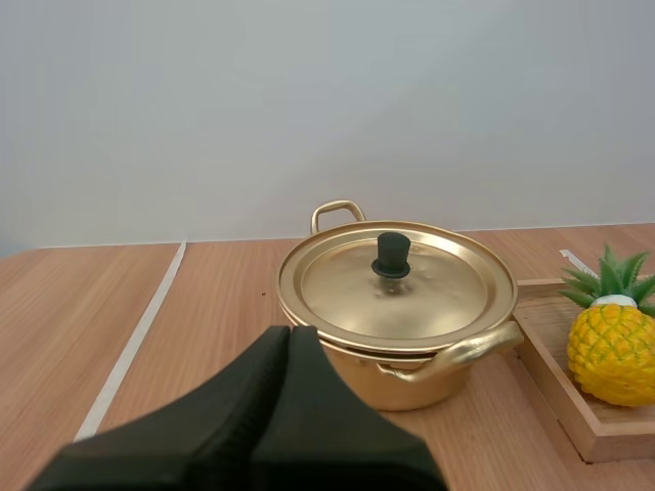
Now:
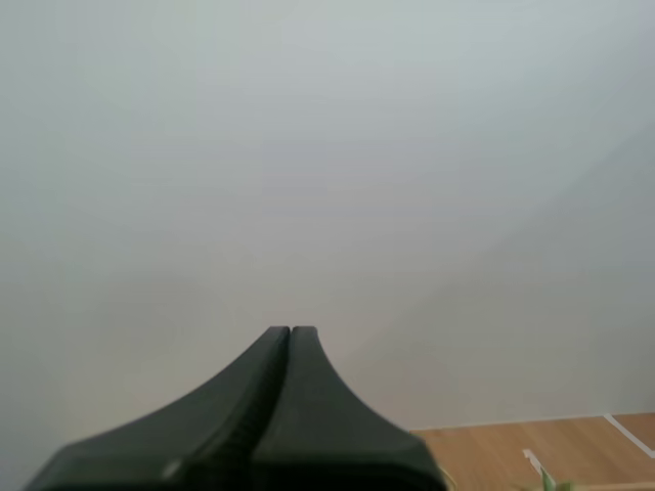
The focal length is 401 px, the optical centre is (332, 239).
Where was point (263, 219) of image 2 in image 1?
out of view
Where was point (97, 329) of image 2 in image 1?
[16, 90]
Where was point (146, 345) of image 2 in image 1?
[88, 115]
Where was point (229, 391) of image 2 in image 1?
on the gripper
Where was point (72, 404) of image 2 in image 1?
[9, 195]
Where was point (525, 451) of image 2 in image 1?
[563, 251]
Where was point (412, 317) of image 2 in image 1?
[440, 82]
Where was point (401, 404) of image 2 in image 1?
[416, 202]
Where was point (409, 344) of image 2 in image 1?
[433, 121]
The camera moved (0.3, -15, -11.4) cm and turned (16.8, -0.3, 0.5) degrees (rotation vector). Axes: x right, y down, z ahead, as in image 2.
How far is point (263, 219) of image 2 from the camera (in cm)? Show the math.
Same point in image 1: out of view, so can't triangulate
Depth: about 52.3 cm
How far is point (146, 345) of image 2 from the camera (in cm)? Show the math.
Same point in image 1: (88, 115)
Lens distortion: small
With the camera's turn undone = (88, 115) rotated by (-16.8, 0.3, -0.5) degrees = (101, 238)
Parallax in y = 238 - 345 = -107 px
Pixels from centre = 238 - 239 = -1 px
Depth = (focal length * move down - pixels from centre * move ahead) / parallax = (401 * (-15) - (-1) * (-11.4)) / (-107) = (-6015 - 11.4) / (-107) = -6026.4 / (-107) = 56.3 cm
